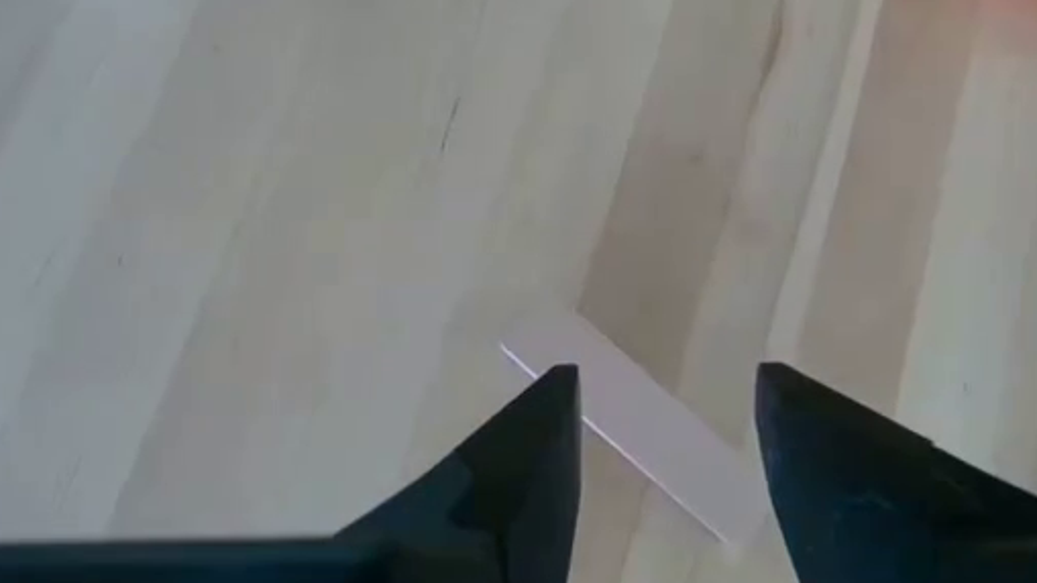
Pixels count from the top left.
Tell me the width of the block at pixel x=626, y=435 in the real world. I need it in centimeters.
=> approximately 3.1cm
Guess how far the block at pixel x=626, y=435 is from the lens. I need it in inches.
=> approximately 10.5in
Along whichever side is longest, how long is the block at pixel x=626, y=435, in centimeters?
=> approximately 12.7cm
